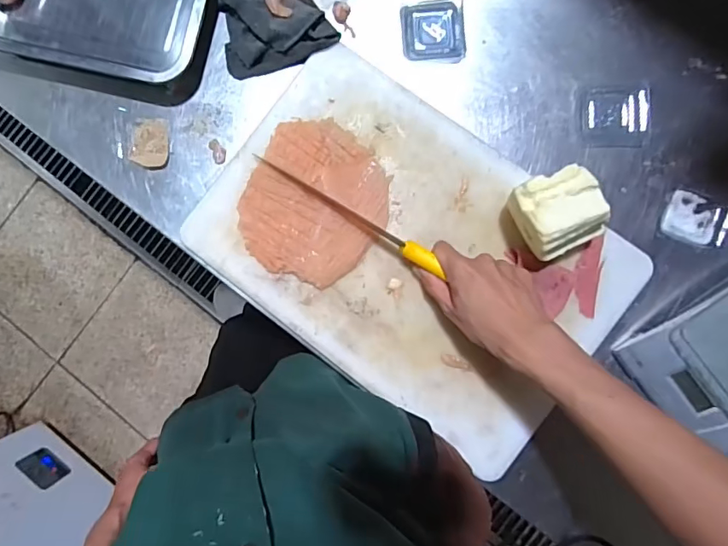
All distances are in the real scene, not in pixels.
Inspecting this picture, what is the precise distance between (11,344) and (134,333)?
1.287 ft

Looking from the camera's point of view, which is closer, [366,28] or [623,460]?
[623,460]

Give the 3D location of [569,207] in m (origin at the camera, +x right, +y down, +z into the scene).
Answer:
(0.187, -0.062, 0.461)

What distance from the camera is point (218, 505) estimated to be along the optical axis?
311 mm

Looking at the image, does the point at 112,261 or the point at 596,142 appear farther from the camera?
the point at 112,261

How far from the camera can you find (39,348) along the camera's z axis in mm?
1400

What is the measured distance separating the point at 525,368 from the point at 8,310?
5.129 feet

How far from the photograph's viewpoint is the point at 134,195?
0.560 m

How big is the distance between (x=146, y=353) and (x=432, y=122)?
118.5cm

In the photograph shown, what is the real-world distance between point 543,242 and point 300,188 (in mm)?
256

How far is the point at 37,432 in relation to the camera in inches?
50.03

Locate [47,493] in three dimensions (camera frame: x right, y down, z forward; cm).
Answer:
(-77.1, 53.4, 114.2)

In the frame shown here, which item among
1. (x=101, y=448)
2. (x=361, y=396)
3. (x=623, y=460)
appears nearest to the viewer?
(x=623, y=460)

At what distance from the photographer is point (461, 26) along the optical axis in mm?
546

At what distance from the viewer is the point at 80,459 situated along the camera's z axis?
4.231ft

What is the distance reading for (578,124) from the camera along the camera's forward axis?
55.8 cm

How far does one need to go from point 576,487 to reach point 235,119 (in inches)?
22.52

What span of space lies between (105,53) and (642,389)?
0.726 metres

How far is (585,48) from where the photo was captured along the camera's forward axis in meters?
0.555

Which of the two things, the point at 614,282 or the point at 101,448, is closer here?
the point at 614,282

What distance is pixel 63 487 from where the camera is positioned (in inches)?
46.78

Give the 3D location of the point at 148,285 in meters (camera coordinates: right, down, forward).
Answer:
(-0.648, 0.035, 1.396)

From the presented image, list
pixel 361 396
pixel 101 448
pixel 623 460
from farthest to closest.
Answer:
1. pixel 101 448
2. pixel 361 396
3. pixel 623 460
